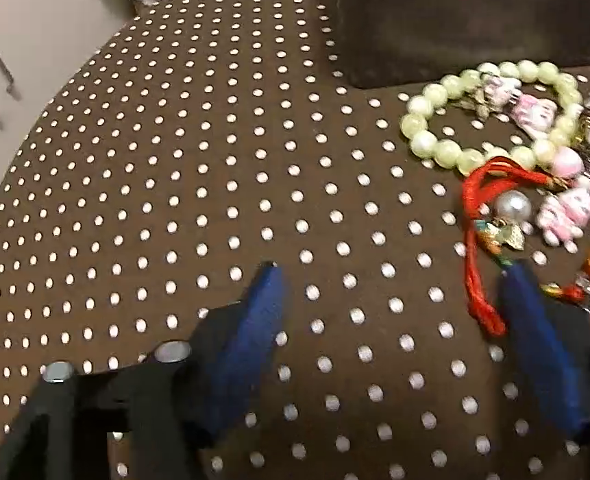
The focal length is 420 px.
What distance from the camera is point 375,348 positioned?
4.53 inches

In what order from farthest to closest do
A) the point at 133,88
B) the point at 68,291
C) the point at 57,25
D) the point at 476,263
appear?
the point at 57,25, the point at 133,88, the point at 68,291, the point at 476,263

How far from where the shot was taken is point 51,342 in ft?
0.447

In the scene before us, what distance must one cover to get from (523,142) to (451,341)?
80mm

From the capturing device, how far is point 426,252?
125 millimetres

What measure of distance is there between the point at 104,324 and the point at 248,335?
0.236 feet

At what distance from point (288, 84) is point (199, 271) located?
3.52 inches

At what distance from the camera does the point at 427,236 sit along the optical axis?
0.128 meters

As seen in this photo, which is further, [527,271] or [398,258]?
[398,258]

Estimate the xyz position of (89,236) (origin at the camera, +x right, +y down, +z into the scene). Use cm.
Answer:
(-8.3, 0.2, 15.6)

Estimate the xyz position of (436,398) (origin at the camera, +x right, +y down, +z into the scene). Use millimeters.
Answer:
(35, 44, 105)

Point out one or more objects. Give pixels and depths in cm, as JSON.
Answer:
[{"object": "dark grey open-topped box", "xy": [495, 5], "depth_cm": 12.5}]

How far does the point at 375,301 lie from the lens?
122 mm

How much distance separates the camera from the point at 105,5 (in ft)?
2.643

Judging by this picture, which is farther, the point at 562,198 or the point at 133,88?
the point at 133,88

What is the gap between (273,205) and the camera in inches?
5.72

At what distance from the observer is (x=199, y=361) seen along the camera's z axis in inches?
3.22

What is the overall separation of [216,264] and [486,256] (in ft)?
0.282
